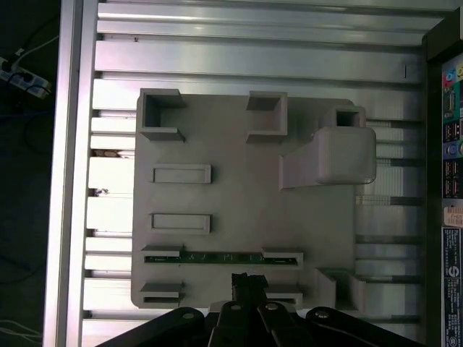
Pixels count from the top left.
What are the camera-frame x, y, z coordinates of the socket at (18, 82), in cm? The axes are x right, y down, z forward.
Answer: (-81.6, -36.7, 109.2)
